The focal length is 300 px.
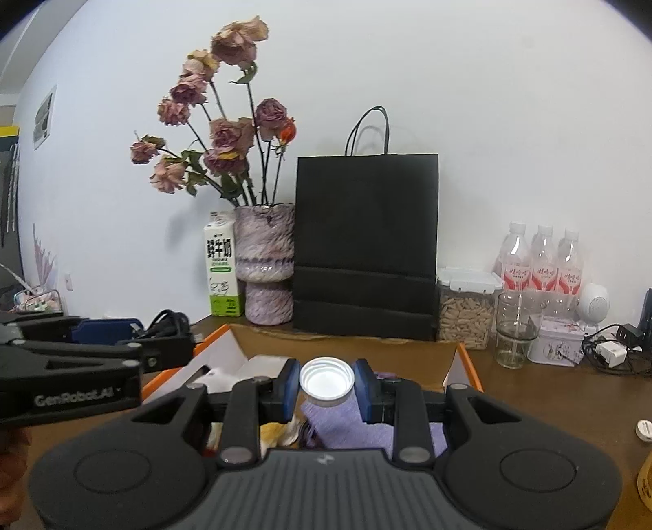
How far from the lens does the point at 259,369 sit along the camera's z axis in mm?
361

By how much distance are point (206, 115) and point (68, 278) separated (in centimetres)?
119.5

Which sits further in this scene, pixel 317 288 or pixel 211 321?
pixel 211 321

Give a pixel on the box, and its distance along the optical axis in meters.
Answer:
[463,355], 0.339 meters

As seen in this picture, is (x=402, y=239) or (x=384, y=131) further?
(x=384, y=131)

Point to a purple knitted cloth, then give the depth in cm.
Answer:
[351,420], 28.2 cm

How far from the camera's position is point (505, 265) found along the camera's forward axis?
483mm

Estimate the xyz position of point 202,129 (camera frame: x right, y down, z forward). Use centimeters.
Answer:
(-33.3, -43.9, 67.3)

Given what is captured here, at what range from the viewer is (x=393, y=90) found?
0.50 metres

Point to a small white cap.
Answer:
(644,430)

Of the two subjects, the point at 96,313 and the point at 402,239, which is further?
the point at 96,313

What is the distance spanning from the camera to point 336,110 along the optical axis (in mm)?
554

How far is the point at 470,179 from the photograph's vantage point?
20.11 inches

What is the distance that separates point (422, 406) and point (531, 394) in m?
0.40

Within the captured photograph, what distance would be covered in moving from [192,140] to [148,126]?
0.771 feet

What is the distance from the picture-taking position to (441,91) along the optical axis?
18.60 inches

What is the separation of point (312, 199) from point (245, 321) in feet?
0.98

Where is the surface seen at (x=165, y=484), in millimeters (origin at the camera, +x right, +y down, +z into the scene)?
(-30, 35, 42)

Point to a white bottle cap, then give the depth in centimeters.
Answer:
(326, 377), 12.9 centimeters

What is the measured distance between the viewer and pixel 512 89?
41.6 cm

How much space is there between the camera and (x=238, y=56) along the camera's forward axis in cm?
31.3

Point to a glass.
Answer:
(516, 328)
